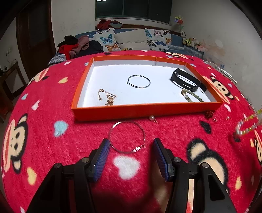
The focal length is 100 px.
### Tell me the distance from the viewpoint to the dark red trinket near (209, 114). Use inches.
6.4 in

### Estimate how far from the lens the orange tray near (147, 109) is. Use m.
0.138 m

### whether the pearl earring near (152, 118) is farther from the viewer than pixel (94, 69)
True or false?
false

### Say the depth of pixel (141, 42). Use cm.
144.1 cm

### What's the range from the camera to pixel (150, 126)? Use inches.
5.7 in

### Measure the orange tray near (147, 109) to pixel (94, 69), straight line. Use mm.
190 mm

